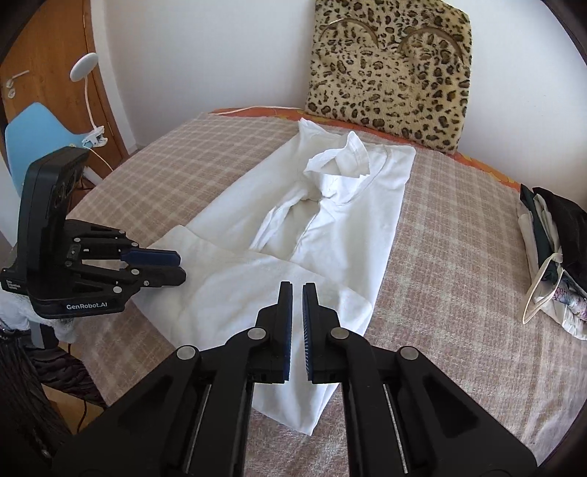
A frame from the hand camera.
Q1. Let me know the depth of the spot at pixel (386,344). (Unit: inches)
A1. ~6.3 inches

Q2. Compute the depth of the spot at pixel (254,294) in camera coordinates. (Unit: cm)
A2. ~17.6 centimetres

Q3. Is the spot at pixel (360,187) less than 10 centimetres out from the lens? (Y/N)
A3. N

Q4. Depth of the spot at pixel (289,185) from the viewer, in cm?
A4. ~29.5 centimetres

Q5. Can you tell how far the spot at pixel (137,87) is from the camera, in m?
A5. ~0.847 metres

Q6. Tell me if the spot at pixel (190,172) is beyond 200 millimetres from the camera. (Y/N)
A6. Y

